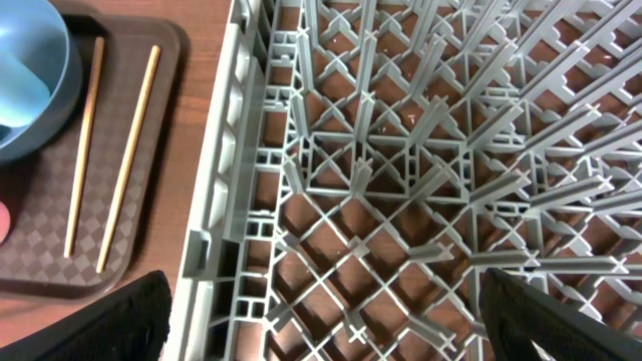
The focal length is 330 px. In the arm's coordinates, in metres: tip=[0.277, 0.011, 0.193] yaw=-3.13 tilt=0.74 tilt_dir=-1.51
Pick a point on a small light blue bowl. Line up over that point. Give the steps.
Small light blue bowl: pixel (36, 40)
Spot straight below the gripper: (327, 289)
Gap right in the picture ≈ -0.319 m
Gap up in the picture ≈ 0.255 m
Picture right, in the arm's axes = (cos(yaw), sin(yaw)) = (cos(-3.13), sin(-3.13)) = (-1.000, -0.012)
Picture up, in the arm's axes = (-sin(yaw), cos(yaw)) = (0.012, -1.000)
Move = gap right · picture right + gap up · picture up = -0.319 · (-1.000, -0.012) + 0.255 · (0.012, -1.000) = (0.322, -0.251) m
Goal = tip + move = (0.277, 0.011) + (0.322, -0.251) = (0.599, -0.240) m
Length of the move = √(0.322² + (-0.251)²) = 0.408 m
Lined up before moving (within 0.02 m)? 0.408 ≥ 0.02, so no
